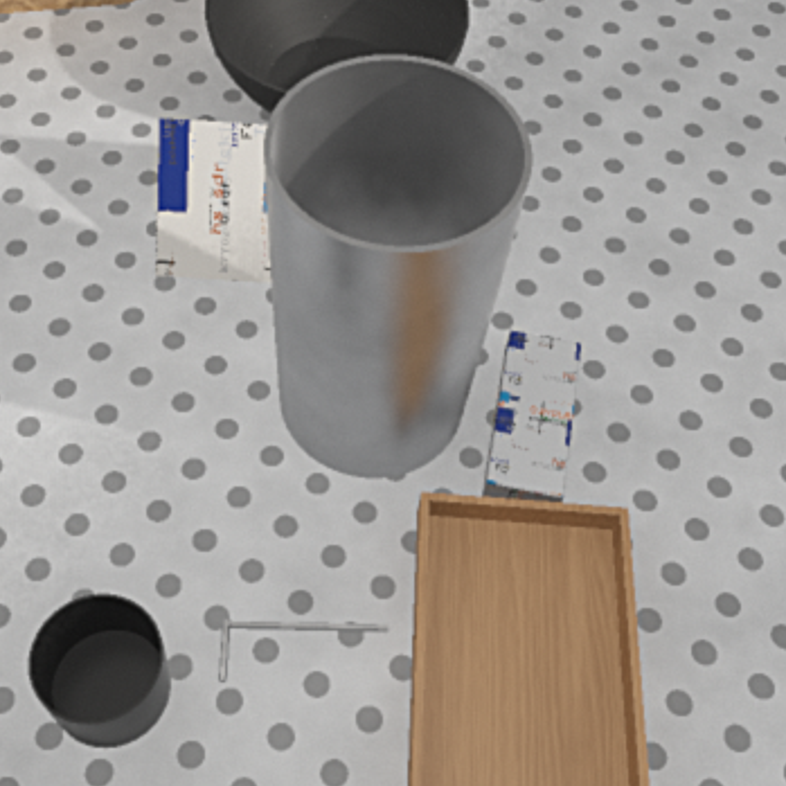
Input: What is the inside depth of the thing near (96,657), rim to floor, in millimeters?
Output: 39 mm
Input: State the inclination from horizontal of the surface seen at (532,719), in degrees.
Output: 0 deg
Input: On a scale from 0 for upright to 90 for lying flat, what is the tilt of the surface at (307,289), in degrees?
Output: 1 deg
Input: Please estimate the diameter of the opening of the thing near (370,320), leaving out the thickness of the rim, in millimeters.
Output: 95 mm
